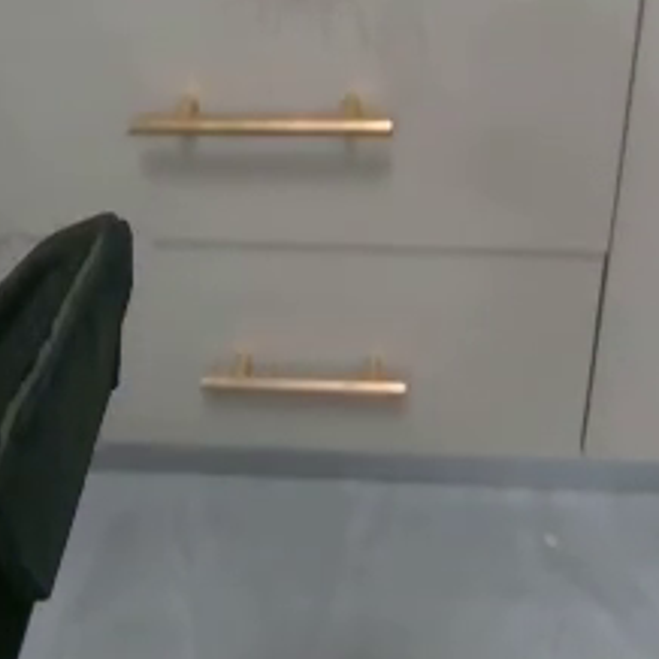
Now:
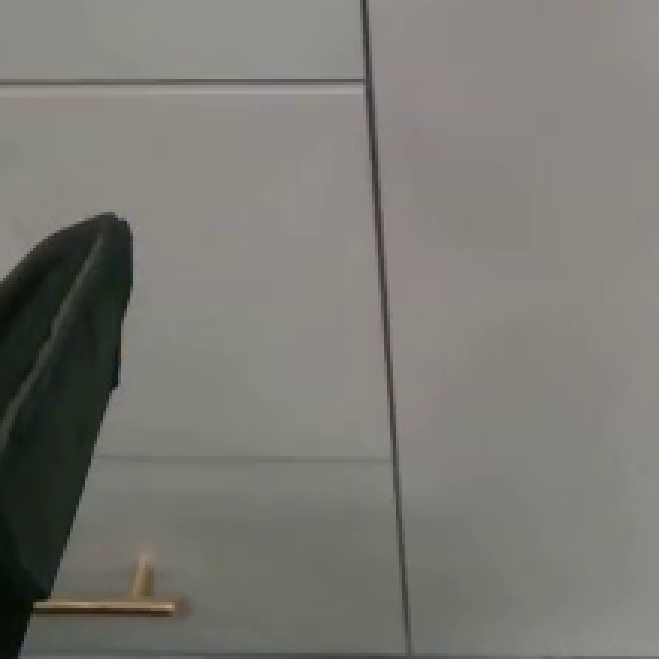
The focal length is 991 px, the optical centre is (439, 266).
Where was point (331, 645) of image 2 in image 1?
[506, 457]
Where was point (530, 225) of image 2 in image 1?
out of view
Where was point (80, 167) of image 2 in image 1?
out of view
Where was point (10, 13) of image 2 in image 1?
out of view
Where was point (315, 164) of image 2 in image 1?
out of view
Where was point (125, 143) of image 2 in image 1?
out of view
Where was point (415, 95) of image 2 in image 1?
out of view
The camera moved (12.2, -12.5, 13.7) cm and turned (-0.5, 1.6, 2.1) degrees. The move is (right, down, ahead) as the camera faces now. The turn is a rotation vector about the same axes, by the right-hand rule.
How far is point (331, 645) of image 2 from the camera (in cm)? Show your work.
In image 1: (506, 457)
Lens distortion: small
With the camera's turn undone = (506, 457) rotated by (0.5, -1.6, -2.1) degrees = (485, 446)
Parallax in y = 446 - 645 = -199 px
Pixels from centre = 446 - 266 = 180 px
Depth = (focal length * move down - pixels from centre * move ahead) / parallax = (991 * (-12.5) - 180 * 13.7) / (-199) = (-12387.5 - 2466) / (-199) = -14853.5 / (-199) = 74.6 cm
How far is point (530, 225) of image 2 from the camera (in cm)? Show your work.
In image 1: out of view, so can't triangulate
Depth by eye ≈ 44.3 cm
